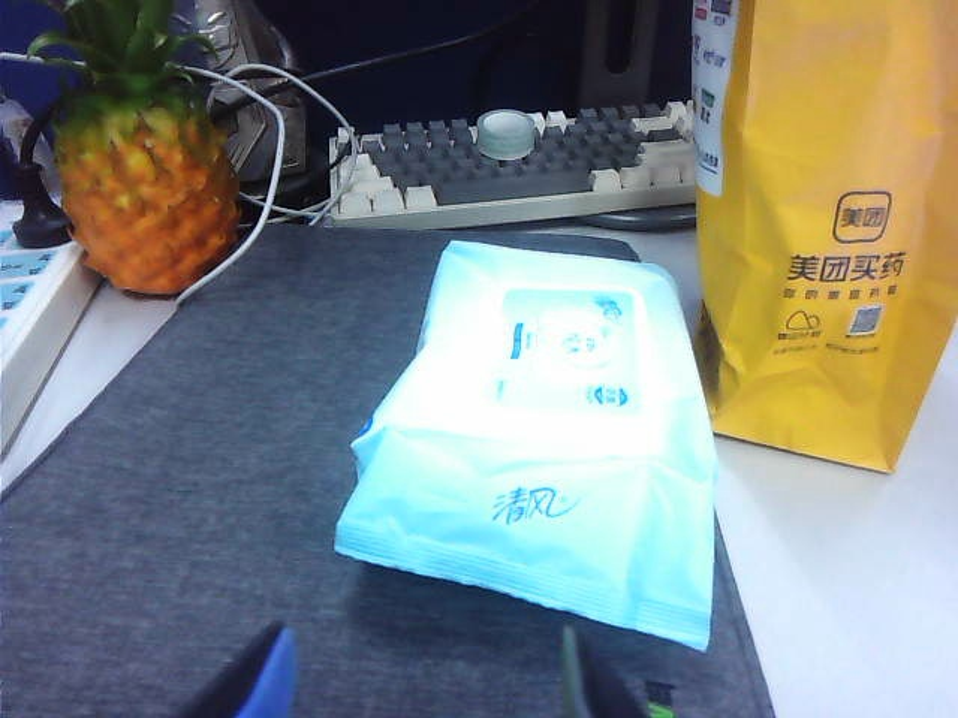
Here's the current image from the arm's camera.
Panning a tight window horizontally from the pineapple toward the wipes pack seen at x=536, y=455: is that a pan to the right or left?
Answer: right
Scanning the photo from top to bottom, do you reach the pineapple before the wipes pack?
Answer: yes
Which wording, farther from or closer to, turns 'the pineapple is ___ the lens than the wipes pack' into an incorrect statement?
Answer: closer to
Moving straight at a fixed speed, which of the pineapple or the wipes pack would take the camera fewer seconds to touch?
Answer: the wipes pack
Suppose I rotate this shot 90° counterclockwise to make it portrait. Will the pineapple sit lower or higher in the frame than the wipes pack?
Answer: lower
